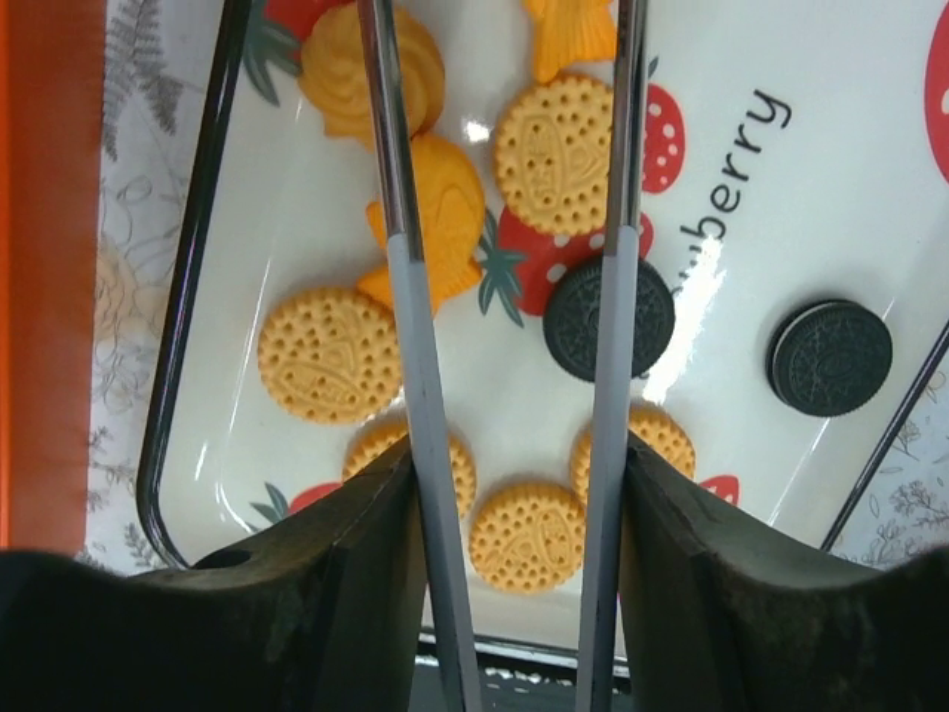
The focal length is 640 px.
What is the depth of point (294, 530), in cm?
8.7
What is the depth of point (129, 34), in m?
0.182
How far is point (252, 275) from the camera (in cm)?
20.6
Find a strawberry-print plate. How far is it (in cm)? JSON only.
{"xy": [857, 119], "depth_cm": 21.9}
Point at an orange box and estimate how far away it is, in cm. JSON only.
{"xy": [27, 43], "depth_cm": 14.4}
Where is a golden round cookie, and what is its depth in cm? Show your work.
Pixel: (328, 356)
Opposite edges: (323, 287), (333, 423)
Size in pixels = √((333 − 323)² + (423 − 287)²) = 136 px
Physical size ≈ 4.7 cm
Distance from the camera = focal length × physical size / size in pixels = 640 × 4.7 / 136 = 22.1 cm
